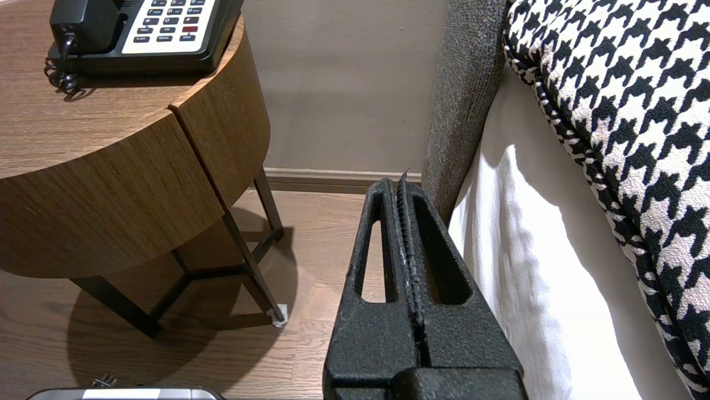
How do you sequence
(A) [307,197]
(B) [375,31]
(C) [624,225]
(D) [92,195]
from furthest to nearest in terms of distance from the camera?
(A) [307,197], (B) [375,31], (D) [92,195], (C) [624,225]

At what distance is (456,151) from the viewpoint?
0.40 m

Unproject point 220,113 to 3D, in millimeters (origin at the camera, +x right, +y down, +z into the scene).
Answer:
(-142, -92, 375)

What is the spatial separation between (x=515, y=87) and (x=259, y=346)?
26.34 inches

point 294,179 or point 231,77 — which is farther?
point 294,179

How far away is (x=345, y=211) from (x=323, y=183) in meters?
0.12

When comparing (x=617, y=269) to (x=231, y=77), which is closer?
(x=617, y=269)

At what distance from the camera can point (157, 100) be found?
1.089ft

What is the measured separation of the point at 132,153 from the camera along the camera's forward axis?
12.20 inches

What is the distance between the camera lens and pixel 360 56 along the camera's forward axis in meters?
0.64

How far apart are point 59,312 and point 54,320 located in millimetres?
20

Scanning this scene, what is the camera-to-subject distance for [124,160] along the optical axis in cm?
30.9

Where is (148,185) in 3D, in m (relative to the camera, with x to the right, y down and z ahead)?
(-0.195, -0.015, 0.335)

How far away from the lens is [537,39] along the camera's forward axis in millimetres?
274

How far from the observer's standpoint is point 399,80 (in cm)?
66.3

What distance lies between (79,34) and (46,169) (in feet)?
0.45

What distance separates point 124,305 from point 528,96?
794mm

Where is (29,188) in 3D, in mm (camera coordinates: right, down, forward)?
(-260, -11, 284)

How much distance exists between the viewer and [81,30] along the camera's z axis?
327mm

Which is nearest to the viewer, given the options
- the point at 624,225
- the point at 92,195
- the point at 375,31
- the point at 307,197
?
the point at 624,225

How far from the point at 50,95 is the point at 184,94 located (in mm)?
139

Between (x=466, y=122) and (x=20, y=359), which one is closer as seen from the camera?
(x=466, y=122)

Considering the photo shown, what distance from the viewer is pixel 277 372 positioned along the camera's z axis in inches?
27.59
